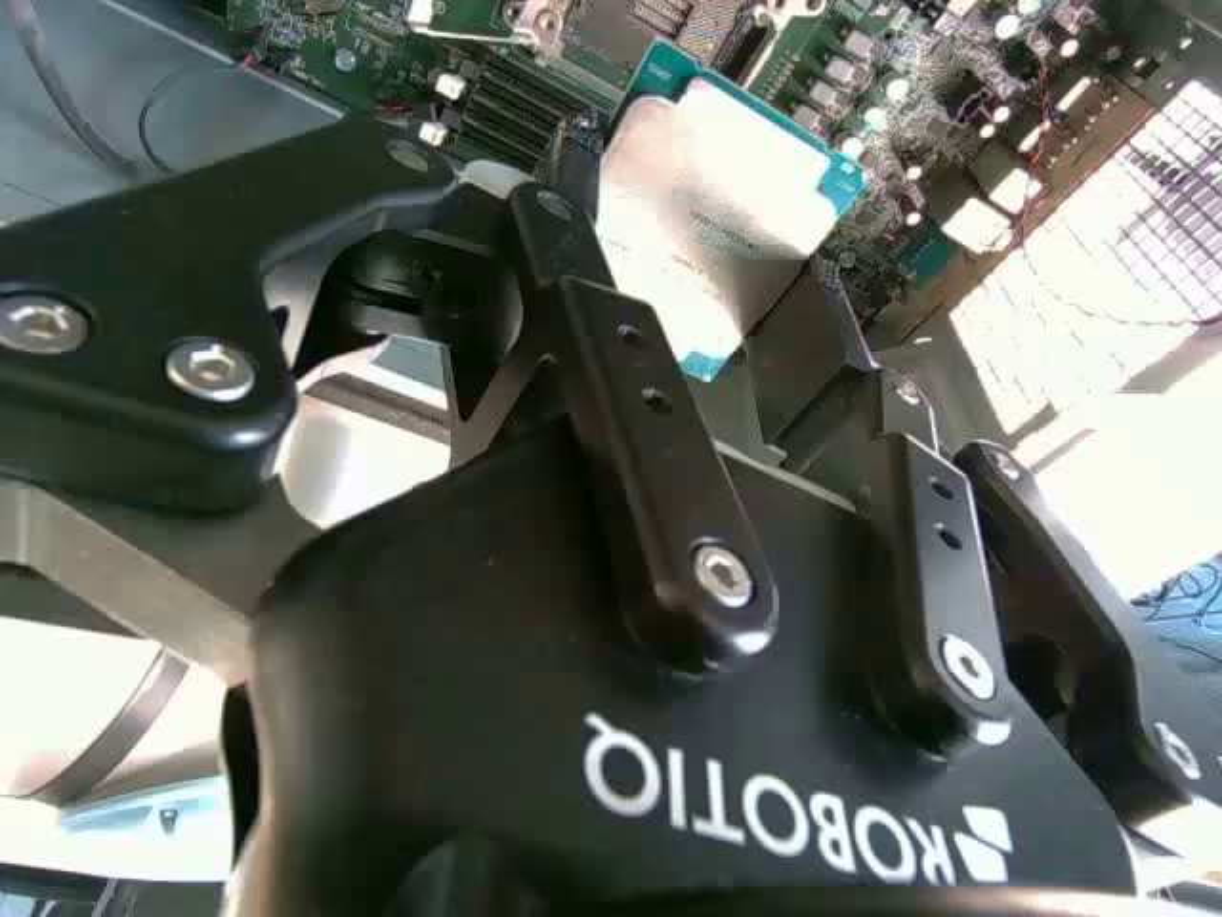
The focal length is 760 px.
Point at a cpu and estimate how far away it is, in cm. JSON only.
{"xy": [736, 201], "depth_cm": 13.6}
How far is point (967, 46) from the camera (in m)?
0.283
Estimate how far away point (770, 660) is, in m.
0.065
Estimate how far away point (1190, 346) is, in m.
0.218
